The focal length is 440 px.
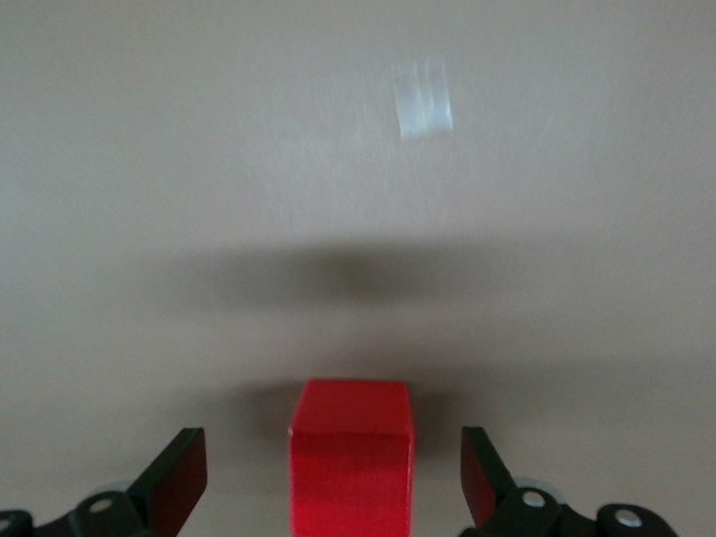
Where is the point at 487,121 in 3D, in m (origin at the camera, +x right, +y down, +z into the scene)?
(0.056, -0.067, 0.191)

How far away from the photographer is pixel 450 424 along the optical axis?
0.212 meters

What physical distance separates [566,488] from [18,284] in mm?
285

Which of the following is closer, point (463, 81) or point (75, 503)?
point (463, 81)

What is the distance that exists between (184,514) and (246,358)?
8.3cm

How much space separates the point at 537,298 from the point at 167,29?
0.672 ft

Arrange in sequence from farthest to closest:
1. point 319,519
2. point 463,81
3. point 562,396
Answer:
1. point 562,396
2. point 463,81
3. point 319,519

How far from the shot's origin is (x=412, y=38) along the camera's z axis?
0.186 metres

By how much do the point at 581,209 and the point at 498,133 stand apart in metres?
0.051

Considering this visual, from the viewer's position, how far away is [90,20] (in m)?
0.187

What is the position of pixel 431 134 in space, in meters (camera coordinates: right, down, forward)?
(0.031, -0.062, 0.192)

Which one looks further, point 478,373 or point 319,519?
point 478,373

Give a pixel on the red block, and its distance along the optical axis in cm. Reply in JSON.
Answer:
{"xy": [351, 448], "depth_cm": 15.9}

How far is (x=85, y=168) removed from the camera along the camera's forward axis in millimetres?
196

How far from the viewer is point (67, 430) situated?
0.703 feet

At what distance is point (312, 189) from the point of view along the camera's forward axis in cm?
19.6

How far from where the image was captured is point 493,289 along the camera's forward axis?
202mm

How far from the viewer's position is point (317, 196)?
19.7 centimetres
